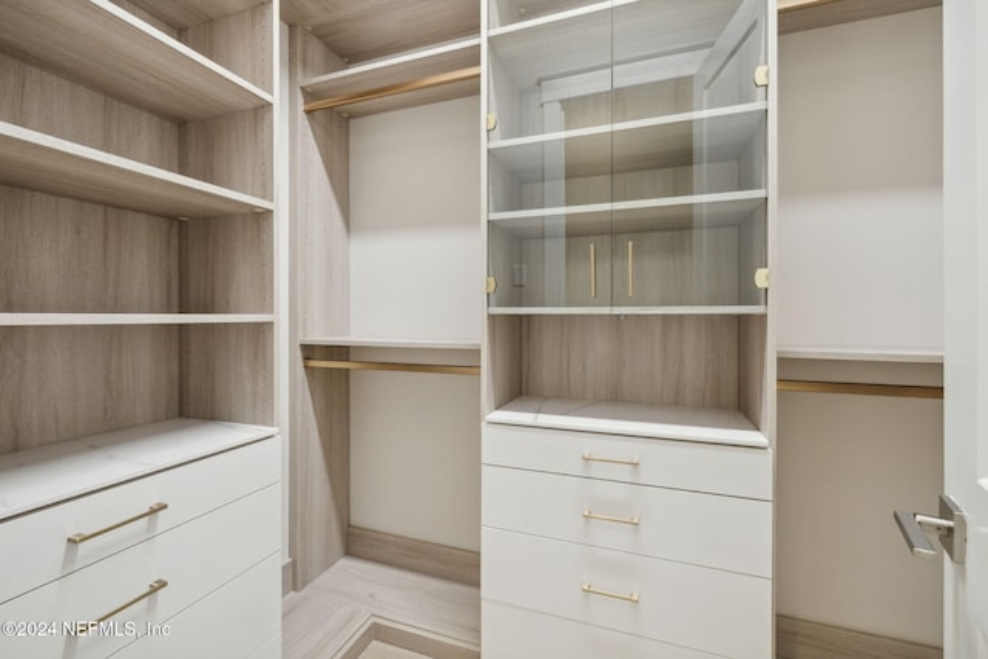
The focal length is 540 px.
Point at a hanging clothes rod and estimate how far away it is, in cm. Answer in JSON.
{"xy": [394, 88], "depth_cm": 164.1}
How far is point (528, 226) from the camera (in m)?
1.464
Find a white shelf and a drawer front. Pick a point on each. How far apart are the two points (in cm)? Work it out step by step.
White shelf: at (632, 420), depth: about 136.0 cm
Drawer front: at (633, 517), depth: about 126.1 cm
Offset across the image: about 21.2 cm
Depth offset = 136.0 - 126.1 = 9.9 cm
Distance = sqrt(offset across the image^2 + depth offset^2) = sqrt(21.2^2 + 9.9^2) = 23.4 cm
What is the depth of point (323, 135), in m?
1.820
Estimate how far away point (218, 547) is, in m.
1.203
